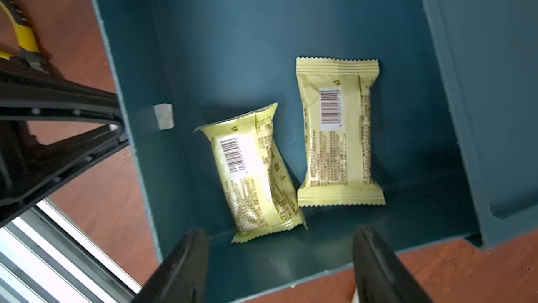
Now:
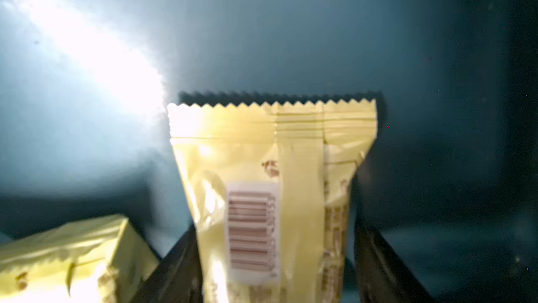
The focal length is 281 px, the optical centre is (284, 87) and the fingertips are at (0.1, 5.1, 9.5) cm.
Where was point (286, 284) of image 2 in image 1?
[345, 131]
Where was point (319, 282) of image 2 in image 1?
[360, 131]
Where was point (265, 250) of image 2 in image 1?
[337, 114]
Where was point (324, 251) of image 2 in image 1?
[361, 115]
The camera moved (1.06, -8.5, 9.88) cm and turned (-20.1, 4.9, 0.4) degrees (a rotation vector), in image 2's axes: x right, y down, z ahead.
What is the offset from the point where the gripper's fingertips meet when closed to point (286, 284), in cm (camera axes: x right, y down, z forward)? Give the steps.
Match in image 1: (345, 131)
Lens distortion: small
With the camera's turn undone = (345, 131) rotated by (20.1, -4.9, -0.4) degrees = (320, 31)
Disparity in y = 31 - 284 = -253 px
Pixels from centre = 31 - 87 = -56 px
Depth = (focal length · move down - pixels from centre · move ahead) / disparity = (281 · (-8.5) - (-56) · 9.88) / (-253) = (-2388.5 - (-553.28)) / (-253) = -1835.22 / (-253) = 7.3 cm
Right of the camera ≈ 0.1 cm
Down from the camera ≈ 4.8 cm
From the fingertips = (right, down, depth) - fingertips = (0.1, 4.8, 7.3) - (0.1, 5.1, 9.5) = (0.0, -0.3, -2.2) cm
Between the fingers? maybe
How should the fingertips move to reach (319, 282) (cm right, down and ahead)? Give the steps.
Match in image 1: (360, 131)
Lens distortion: small
With the camera's turn undone = (360, 131) rotated by (20.1, -4.9, -0.4) degrees = (335, 31)
Disparity in y = 31 - 282 = -251 px
Pixels from centre = 31 - 87 = -56 px
Depth = (focal length · move down - pixels from centre · move ahead) / disparity = (281 · (-8.5) - (-56) · 9.88) / (-251) = (-2388.5 - (-553.28)) / (-251) = -1835.22 / (-251) = 7.3 cm
Right of the camera ≈ 0.9 cm
Down from the camera ≈ 4.8 cm
From the fingertips = (right, down, depth) - fingertips = (0.9, 4.8, 7.3) - (0.1, 5.1, 9.5) = (0.8, -0.3, -2.2) cm
Between the fingers? maybe
